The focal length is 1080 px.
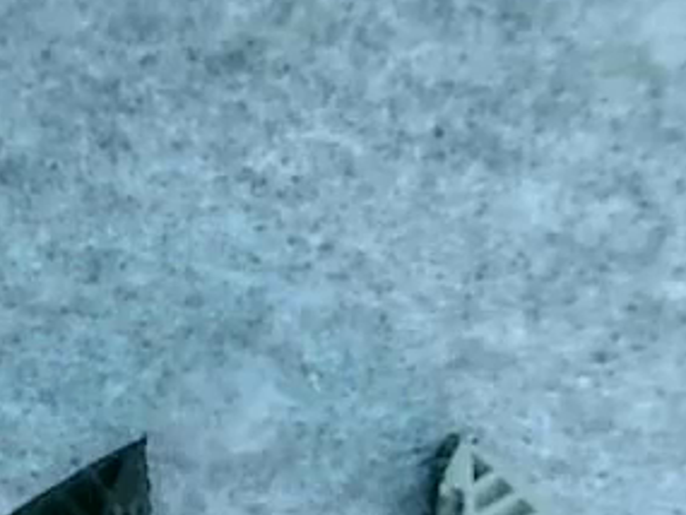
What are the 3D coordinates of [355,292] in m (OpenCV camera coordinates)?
(0.002, 0.005, 0.146)

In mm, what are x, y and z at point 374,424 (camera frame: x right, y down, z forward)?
(4, 23, 151)

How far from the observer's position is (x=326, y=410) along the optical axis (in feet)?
0.49

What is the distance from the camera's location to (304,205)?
14.3 cm

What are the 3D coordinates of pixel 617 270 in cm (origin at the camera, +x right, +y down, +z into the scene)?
(3.6, 0.2, 14.9)

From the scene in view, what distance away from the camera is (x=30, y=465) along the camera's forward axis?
14.6 centimetres

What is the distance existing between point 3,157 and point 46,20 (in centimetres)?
1.8

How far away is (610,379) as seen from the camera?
15.2 cm

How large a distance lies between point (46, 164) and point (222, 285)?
0.03 m

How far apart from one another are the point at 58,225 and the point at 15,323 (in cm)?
1.5

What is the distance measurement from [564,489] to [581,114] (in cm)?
5.2

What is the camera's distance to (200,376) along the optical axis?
5.79 inches

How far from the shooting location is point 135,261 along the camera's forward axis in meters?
0.14

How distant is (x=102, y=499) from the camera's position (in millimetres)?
120

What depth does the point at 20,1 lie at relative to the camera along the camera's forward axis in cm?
13.4

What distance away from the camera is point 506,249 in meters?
0.15

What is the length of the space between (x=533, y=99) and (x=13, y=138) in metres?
0.07
